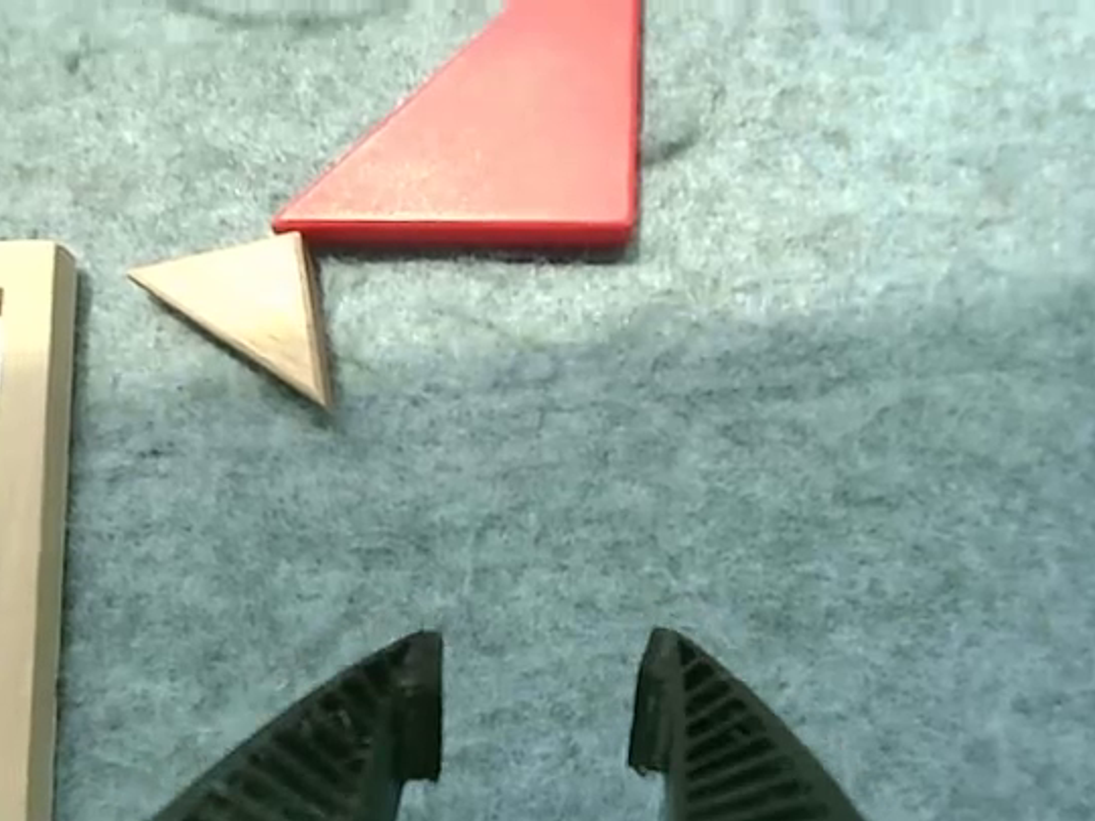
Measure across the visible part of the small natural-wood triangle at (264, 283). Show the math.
Real span ≈ 2.4 cm
Opposite edges: (226, 343), (297, 234)
Span in the image = √((297 − 226)² + (343 − 234)²) = 130 px
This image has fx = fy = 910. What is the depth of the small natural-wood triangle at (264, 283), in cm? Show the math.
Depth = focal length × real span ÷ span in the image = 910 × 2.4 ÷ 130 = 16.8 cm
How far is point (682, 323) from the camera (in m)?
0.173
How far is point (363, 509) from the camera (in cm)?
17.2
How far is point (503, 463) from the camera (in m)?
0.172
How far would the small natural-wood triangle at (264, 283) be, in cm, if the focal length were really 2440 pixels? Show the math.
Depth = focal length × real span ÷ span in the image = 2440 × 2.4 ÷ 130 = 45.0 cm
